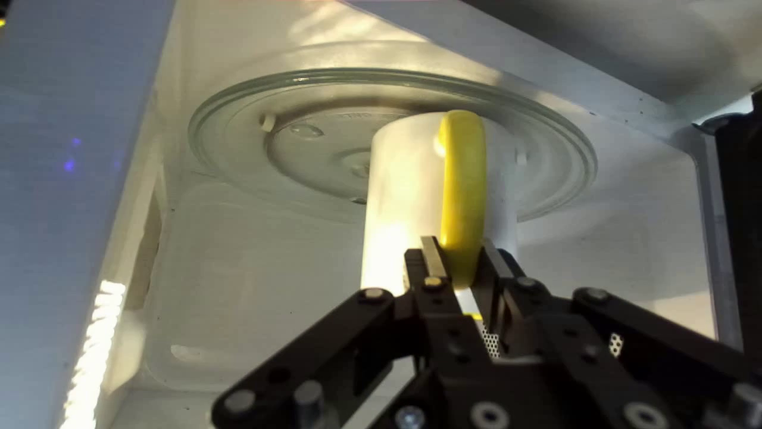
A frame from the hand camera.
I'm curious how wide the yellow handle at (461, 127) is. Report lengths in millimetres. 16 mm
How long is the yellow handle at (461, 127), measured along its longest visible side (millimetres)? 72 mm
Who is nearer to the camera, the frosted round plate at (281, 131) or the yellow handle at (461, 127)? the yellow handle
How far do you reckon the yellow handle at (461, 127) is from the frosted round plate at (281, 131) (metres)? 0.131 m
